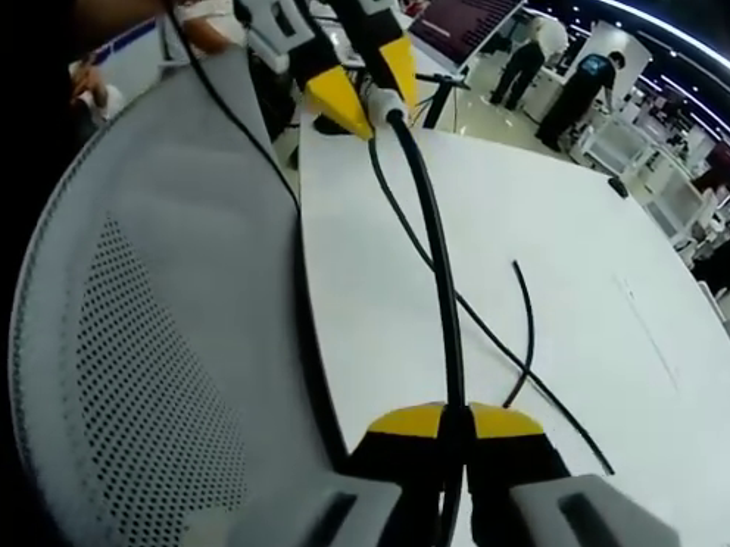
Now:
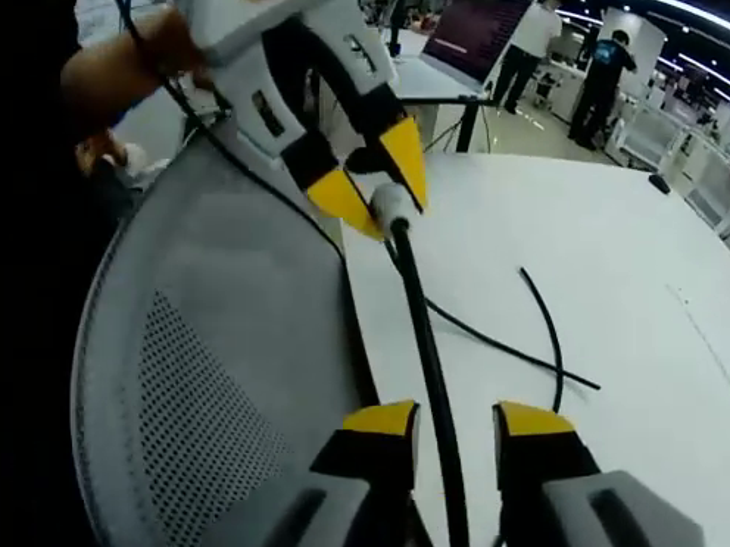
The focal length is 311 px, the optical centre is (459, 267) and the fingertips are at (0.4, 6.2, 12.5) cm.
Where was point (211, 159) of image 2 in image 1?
[191, 88]
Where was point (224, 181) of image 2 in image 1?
[199, 116]
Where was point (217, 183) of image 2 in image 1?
[191, 116]
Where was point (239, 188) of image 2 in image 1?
[212, 127]
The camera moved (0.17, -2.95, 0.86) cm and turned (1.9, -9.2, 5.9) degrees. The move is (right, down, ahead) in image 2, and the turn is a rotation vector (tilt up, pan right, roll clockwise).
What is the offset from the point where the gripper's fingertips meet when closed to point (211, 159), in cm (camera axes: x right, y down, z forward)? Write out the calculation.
Match in image 1: (191, 88)
Lens distortion: too large to triangulate
Depth ≈ 17.0 cm
Right of the camera ≈ -19.0 cm
Down from the camera ≈ -8.3 cm
From the fingertips = (right, down, depth) - fingertips = (-19.0, -8.3, 17.0) - (0.4, 6.2, 12.5) = (-19.4, -14.5, 4.5) cm
Between the fingers? no
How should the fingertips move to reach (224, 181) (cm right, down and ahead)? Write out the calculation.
Match in image 1: (199, 116)
Lens distortion: too large to triangulate
Depth ≈ 18.5 cm
Right of the camera ≈ -18.4 cm
Down from the camera ≈ -6.7 cm
From the fingertips = (right, down, depth) - fingertips = (-18.4, -6.7, 18.5) - (0.4, 6.2, 12.5) = (-18.8, -12.9, 6.0) cm
Between the fingers? no
